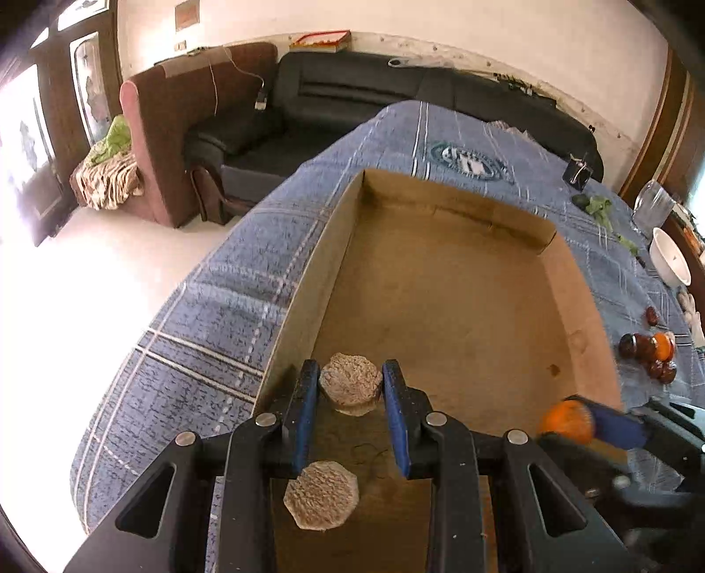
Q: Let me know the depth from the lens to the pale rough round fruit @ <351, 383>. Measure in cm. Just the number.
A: 10.9
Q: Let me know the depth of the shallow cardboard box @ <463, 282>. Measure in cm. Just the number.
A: 18.8
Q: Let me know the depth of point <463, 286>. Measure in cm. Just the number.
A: 18.5
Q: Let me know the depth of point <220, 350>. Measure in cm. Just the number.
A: 13.8
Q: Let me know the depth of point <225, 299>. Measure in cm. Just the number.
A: 15.7
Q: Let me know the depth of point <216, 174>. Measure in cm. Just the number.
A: 104.9
